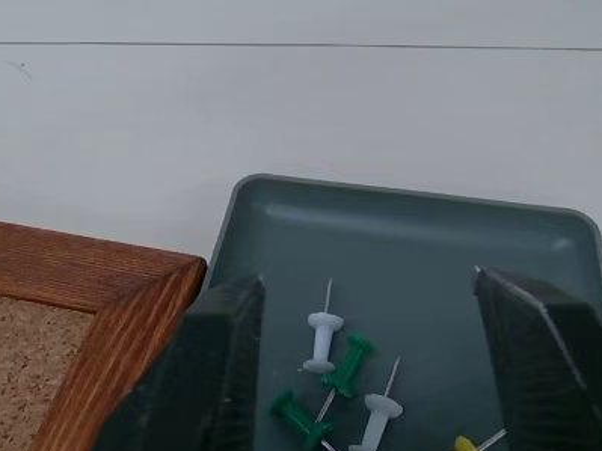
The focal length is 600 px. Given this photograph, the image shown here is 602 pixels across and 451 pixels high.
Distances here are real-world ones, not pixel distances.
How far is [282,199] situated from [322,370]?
58mm

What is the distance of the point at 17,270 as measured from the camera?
14.9 cm

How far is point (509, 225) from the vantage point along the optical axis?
0.18 metres

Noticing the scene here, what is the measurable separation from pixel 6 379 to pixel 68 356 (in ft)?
0.04

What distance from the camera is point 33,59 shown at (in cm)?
23.4

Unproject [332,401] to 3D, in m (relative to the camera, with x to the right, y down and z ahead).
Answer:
(0.008, 0.045, 0.152)

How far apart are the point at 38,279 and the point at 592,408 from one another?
128mm

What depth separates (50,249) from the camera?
15.3cm

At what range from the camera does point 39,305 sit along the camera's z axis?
143 mm

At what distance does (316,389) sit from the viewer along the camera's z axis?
153 mm

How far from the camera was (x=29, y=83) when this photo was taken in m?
0.22

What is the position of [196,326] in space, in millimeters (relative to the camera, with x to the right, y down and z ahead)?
(-13, 13, 76)

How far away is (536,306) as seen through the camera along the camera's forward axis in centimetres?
7.7

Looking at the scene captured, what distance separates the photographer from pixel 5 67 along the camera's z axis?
0.23 metres

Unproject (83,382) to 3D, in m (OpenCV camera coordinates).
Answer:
(-0.047, 0.034, 0.130)
